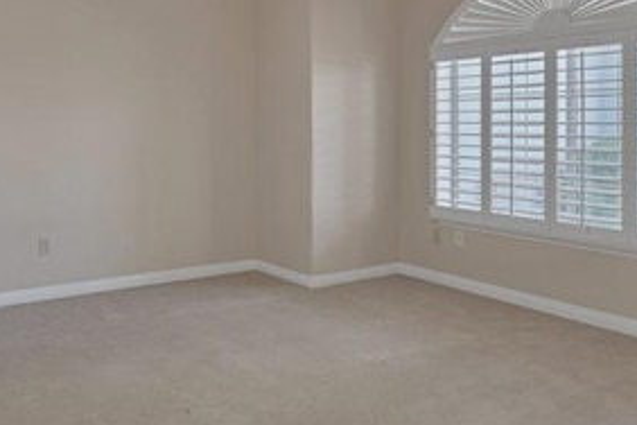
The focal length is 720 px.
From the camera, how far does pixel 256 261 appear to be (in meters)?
6.07

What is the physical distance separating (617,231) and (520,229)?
0.72m

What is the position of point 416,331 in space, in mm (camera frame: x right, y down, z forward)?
(573, 684, 4459)

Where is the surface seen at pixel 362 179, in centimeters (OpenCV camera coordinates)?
(34, -27, 569)

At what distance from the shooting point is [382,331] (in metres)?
4.46

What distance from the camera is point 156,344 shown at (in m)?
4.15

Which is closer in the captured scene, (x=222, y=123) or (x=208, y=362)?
(x=208, y=362)

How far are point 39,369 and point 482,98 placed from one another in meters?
3.33

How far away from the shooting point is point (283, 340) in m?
4.27

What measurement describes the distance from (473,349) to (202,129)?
2739mm

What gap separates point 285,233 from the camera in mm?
5724

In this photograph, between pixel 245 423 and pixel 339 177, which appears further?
pixel 339 177

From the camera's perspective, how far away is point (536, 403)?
11.1 ft

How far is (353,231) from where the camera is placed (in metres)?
5.69

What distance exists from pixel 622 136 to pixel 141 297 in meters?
3.32

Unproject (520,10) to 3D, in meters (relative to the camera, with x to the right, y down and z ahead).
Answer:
(1.34, -1.36, 4.76)

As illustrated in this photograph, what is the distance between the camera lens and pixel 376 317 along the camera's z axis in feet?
15.6

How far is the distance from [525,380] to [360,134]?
8.19 ft

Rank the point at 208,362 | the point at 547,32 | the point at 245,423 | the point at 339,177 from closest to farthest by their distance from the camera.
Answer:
the point at 245,423 → the point at 208,362 → the point at 547,32 → the point at 339,177

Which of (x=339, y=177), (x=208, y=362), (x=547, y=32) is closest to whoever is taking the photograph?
(x=208, y=362)

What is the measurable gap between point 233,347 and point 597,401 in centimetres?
186

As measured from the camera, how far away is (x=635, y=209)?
4.26 meters
